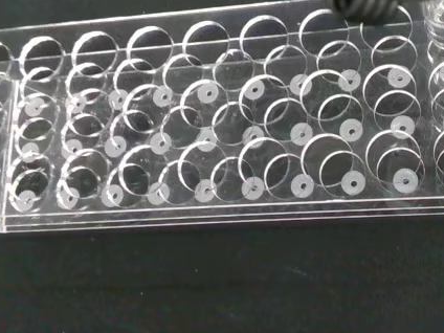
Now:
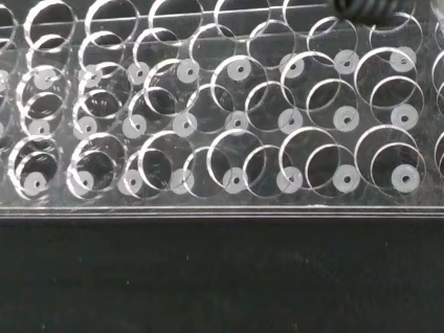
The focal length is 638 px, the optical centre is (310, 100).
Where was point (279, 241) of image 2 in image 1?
[280, 251]
